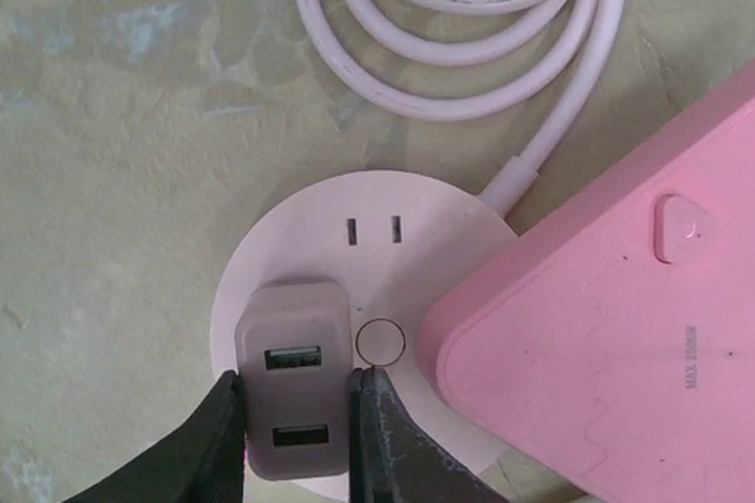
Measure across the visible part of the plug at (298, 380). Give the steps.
Actual span ≈ 2.2 cm
Opposite edges: (244, 384), (349, 377)
Span in the image = sqrt((349 - 244)^2 + (384 - 377)^2) = 105 px
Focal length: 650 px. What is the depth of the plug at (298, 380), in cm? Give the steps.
Distance from the camera = focal length * actual span / span in the image = 650 * 2.2 / 105 = 13.6 cm
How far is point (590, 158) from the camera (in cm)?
21.1
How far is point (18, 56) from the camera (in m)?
0.207
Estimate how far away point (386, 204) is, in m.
0.179
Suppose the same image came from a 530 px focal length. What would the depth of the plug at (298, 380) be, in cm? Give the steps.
Distance from the camera = focal length * actual span / span in the image = 530 * 2.2 / 105 = 11.1 cm
